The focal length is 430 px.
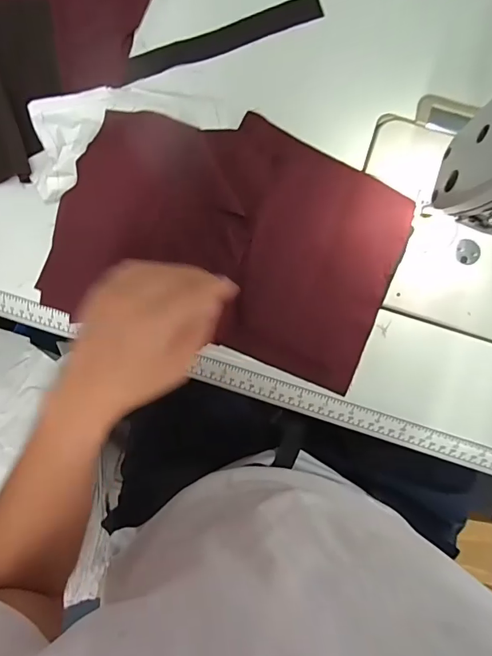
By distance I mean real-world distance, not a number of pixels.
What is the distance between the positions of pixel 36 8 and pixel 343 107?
309mm

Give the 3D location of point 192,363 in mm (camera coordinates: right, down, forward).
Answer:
(-56, 35, 415)

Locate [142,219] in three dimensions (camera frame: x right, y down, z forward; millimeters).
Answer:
(-99, -100, 385)

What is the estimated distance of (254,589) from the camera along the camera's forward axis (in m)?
0.247

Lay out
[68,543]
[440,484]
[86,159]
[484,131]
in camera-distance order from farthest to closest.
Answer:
[440,484] > [86,159] > [68,543] > [484,131]

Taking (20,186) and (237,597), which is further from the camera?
(20,186)

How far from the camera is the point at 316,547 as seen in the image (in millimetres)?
319

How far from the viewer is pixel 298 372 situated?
410 millimetres

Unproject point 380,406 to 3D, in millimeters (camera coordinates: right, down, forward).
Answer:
(120, 74, 423)

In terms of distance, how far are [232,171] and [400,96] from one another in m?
0.184

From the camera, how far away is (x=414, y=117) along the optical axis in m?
0.441

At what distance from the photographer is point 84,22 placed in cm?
39.4

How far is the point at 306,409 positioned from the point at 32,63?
1.373ft

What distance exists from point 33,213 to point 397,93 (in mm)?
371

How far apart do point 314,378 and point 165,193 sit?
0.220 m

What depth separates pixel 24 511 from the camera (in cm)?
30.7

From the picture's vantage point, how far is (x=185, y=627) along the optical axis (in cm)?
21.3

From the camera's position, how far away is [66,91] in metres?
0.386

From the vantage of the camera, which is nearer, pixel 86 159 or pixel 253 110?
pixel 86 159

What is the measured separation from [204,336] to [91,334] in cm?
8.2

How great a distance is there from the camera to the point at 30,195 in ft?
1.267

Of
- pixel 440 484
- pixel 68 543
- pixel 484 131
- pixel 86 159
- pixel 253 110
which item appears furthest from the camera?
pixel 440 484

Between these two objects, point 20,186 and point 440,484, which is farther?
point 440,484
